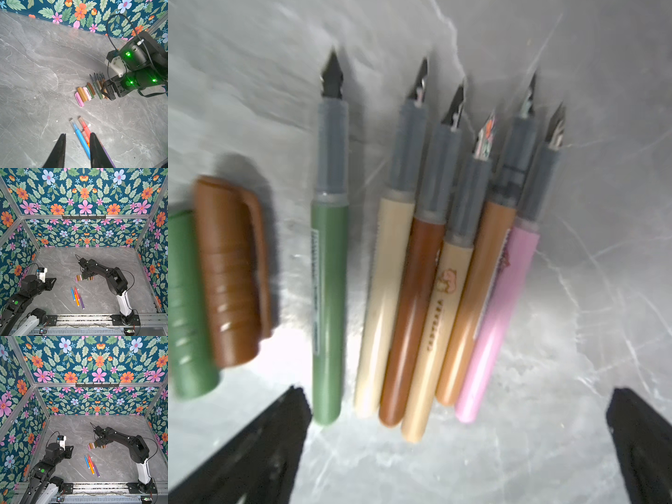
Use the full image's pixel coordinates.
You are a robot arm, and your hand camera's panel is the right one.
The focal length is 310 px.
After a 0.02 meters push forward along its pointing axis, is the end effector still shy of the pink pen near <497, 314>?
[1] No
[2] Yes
2
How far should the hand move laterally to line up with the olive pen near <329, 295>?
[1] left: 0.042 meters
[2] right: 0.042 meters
1
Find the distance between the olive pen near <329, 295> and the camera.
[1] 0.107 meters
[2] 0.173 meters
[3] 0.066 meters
1
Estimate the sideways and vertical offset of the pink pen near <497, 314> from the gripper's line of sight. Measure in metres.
right: 0.017 meters and up: 0.005 meters
